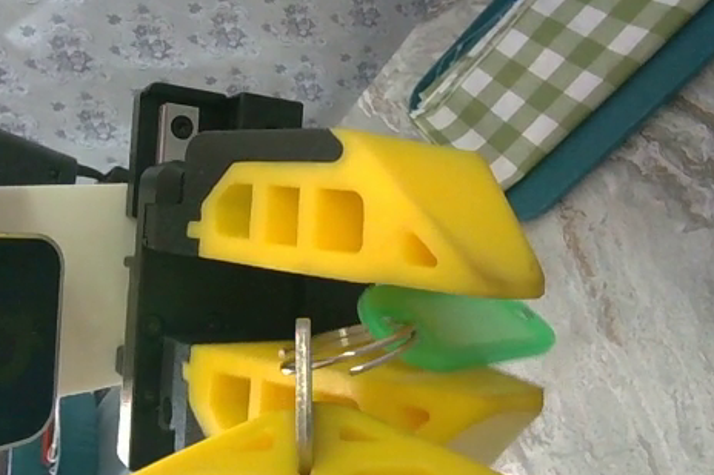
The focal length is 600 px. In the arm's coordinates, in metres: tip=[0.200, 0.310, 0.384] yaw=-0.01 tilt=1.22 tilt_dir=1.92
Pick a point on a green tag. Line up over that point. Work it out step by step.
Green tag: at (468, 334)
Where the gripper would land: below the picture
Offset right in the picture ≈ 0.019 m
Offset up in the picture ≈ 0.019 m
Picture right, in the arm's axes = (cos(yaw), sin(yaw)) = (cos(-0.01), sin(-0.01)) = (1.000, -0.010)
Picture up, in the arm's axes = (-sin(yaw), cos(yaw)) = (0.010, 1.000)
Move = offset right · picture right + offset up · picture up = 0.019 · (1.000, -0.010) + 0.019 · (0.010, 1.000) = (0.019, 0.019) m
New position = tip + move = (0.200, 0.310) + (0.019, 0.019) = (0.219, 0.329) m
Length of the move = √(0.019² + 0.019²) = 0.027 m
Lined up to begin with (within 0.02 m)? 0.027 ≥ 0.02, so no
